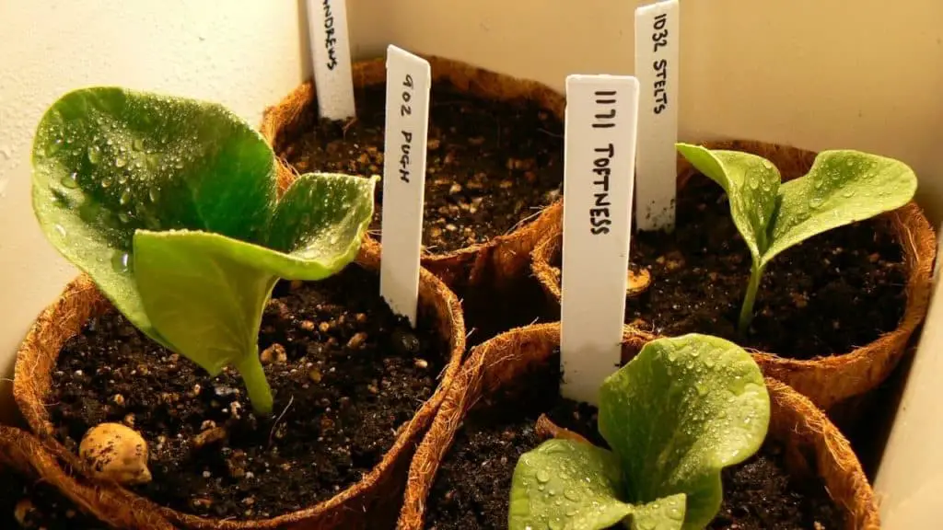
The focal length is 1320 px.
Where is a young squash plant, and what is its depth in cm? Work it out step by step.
Location: (188, 220)
Edges: (38, 132), (318, 279)
Size in the image = sqrt((318 - 38)**2 + (279 - 132)**2) = 316 px
Physical size ~ 7.2 cm
Distance = focal length * physical size / size in the image = 1320 * 7.2 / 316 = 30.1 cm
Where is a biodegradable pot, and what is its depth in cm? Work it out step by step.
Location: (811, 370)
Edges: (556, 225), (921, 318)
Size in the image = sqrt((921 - 556)**2 + (318 - 225)**2) = 377 px
Physical size ~ 9.9 cm
Distance = focal length * physical size / size in the image = 1320 * 9.9 / 377 = 34.7 cm
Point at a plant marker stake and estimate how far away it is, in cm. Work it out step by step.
Location: (597, 228)
Edges: (586, 401), (605, 75)
Size in the image = sqrt((605 - 586)**2 + (401 - 75)**2) = 327 px
Physical size ~ 7.6 cm
Distance = focal length * physical size / size in the image = 1320 * 7.6 / 327 = 30.7 cm
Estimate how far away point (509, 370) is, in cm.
34.2
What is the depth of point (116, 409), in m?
0.335
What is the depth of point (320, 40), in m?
0.423
